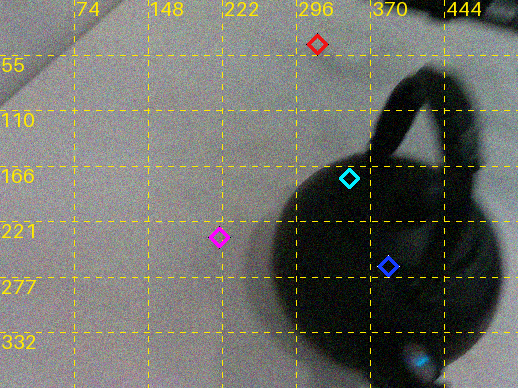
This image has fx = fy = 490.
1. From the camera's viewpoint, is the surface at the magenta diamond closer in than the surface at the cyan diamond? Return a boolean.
False
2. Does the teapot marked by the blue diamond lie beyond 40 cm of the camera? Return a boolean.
False
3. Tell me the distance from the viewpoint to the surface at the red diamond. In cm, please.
About 47.8 cm from the camera.
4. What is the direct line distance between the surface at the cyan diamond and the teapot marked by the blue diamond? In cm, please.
Roughly 4.8 cm.
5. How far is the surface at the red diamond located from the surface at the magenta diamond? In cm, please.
Best guess: 24.6 cm.
